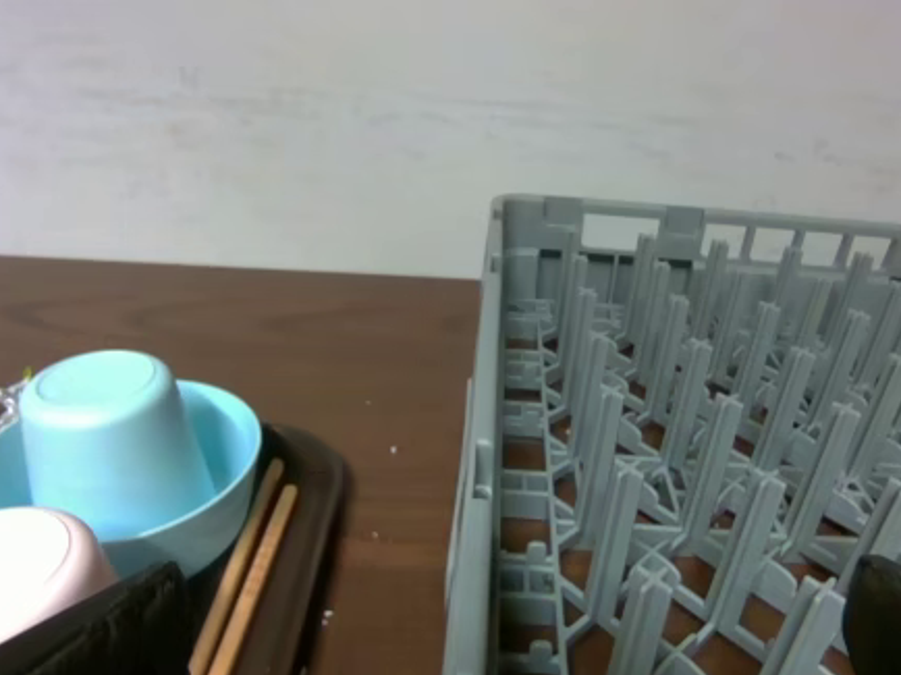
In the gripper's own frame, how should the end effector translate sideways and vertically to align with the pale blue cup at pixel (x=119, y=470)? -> Left by 15.1 cm, down by 7.3 cm
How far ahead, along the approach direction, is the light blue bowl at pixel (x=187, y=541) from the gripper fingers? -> 14.6 cm
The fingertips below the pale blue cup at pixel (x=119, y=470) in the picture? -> Yes
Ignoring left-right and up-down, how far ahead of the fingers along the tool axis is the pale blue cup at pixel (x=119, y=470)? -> 14.9 cm
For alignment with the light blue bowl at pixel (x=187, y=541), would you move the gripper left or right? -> Left
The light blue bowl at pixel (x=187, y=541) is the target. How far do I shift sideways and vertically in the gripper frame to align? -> Left by 12.8 cm, down by 10.4 cm
